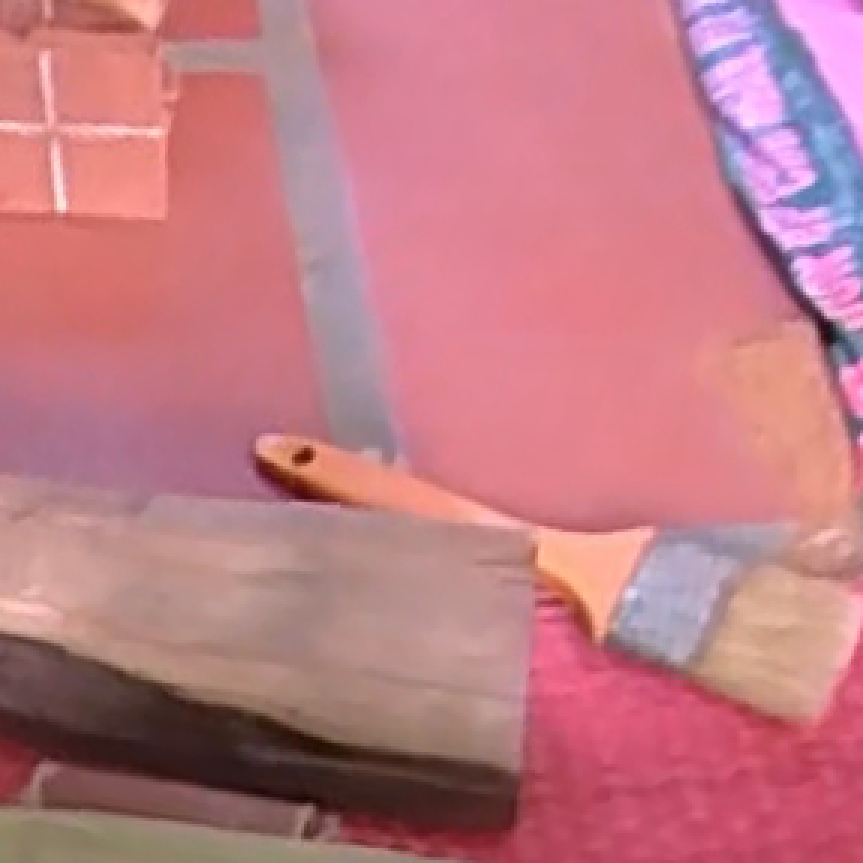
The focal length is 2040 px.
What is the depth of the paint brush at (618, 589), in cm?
59.0
